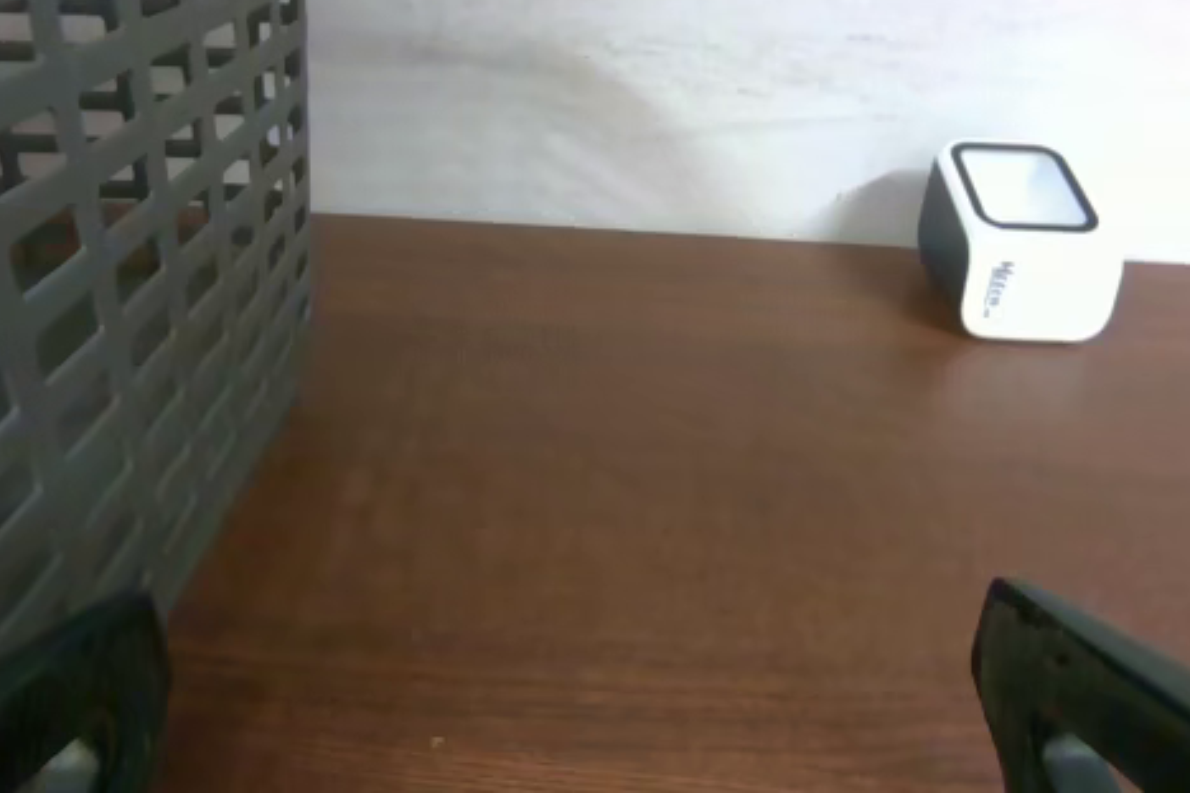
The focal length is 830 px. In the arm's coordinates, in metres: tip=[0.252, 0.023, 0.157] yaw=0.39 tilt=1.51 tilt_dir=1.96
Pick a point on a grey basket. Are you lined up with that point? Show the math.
Grey basket: pixel (97, 143)
Going straight down, the gripper lands: below the image
Gap right in the image ≈ -0.117 m
Gap up in the image ≈ 0.130 m
Image right, in the arm's axes = (cos(yaw), sin(yaw)) = (cos(0.39), sin(0.39)) = (0.925, 0.380)
Image up, in the arm's axes = (-sin(yaw), cos(yaw)) = (-0.380, 0.925)
Move = gap right × image right + gap up × image up = -0.117 × (0.925, 0.380) + 0.130 × (-0.380, 0.925) = (-0.158, 0.076) m
Target = tip + move = (0.252, 0.023) + (-0.158, 0.076) = (0.094, 0.099) m
Length of the move = √((-0.158)² + 0.076²) = 0.175 m
Lined up (within 0.02 m)? 0.175 ≥ 0.02, so no
